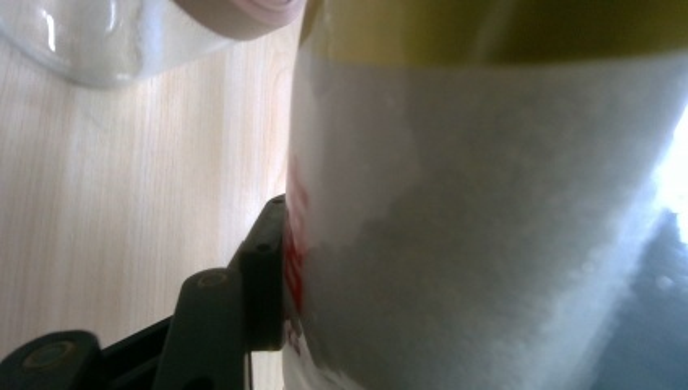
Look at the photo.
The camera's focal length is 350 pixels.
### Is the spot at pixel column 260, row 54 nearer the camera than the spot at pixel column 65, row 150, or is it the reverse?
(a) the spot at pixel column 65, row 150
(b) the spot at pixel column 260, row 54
(a)

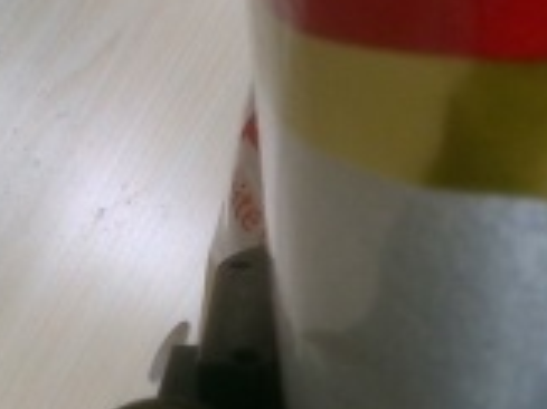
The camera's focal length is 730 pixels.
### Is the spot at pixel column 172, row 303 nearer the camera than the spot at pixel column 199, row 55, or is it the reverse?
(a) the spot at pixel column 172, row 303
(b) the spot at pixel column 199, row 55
(b)

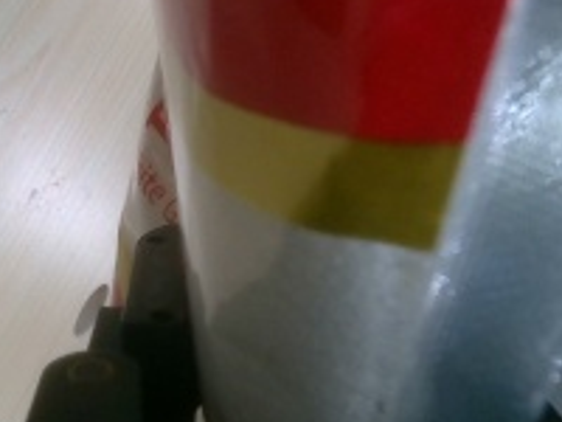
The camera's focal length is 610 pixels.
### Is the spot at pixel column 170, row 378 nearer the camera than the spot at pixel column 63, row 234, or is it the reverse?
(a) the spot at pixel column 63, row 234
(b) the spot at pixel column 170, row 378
(b)

